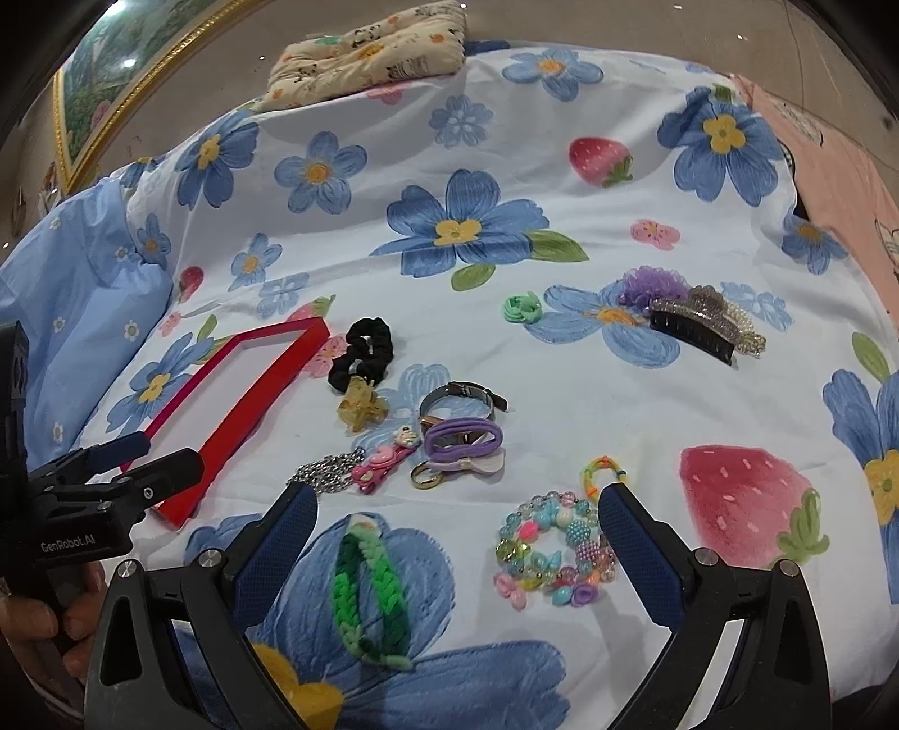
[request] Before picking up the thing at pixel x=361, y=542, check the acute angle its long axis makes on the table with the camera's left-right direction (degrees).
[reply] About 80 degrees
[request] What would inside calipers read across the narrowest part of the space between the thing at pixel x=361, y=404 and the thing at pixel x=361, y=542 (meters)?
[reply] About 0.10 m
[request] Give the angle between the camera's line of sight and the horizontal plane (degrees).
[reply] About 35 degrees
